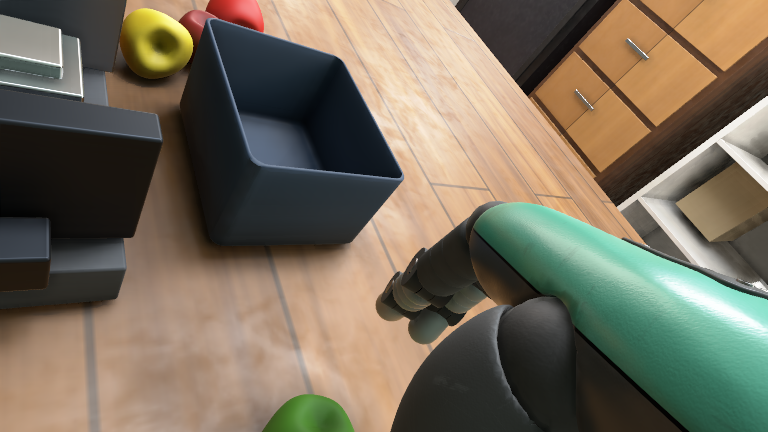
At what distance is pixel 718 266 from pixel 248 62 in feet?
8.136

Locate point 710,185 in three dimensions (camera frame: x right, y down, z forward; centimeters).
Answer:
(158.5, -14.8, 212.0)

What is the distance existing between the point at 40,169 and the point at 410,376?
27.1cm

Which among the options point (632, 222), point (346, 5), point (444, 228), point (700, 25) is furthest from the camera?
point (632, 222)

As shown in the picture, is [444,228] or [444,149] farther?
[444,149]

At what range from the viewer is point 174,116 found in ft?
1.251

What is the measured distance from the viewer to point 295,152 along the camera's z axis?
435 mm

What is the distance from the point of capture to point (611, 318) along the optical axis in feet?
0.262

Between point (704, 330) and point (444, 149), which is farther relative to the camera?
point (444, 149)

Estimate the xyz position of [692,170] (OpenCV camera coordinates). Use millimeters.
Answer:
(1505, -222, 2132)

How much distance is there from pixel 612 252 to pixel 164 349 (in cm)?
25.3

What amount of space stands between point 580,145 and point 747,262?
1180mm

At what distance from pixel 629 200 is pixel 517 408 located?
243.1cm

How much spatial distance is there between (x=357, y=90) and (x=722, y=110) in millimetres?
2521

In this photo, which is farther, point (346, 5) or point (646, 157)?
point (646, 157)

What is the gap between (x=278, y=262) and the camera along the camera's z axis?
34.3 centimetres

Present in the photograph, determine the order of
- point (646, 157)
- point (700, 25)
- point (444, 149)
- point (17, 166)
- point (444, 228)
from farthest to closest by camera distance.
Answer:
point (646, 157), point (700, 25), point (444, 149), point (444, 228), point (17, 166)

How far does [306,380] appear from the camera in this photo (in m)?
0.294

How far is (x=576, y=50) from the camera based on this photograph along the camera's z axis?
8.018ft

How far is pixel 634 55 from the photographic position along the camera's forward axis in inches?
86.63

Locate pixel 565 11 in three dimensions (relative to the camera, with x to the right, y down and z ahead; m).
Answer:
(1.044, -1.176, 2.512)

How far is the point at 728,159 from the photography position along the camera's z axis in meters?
2.214

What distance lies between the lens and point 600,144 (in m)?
2.318
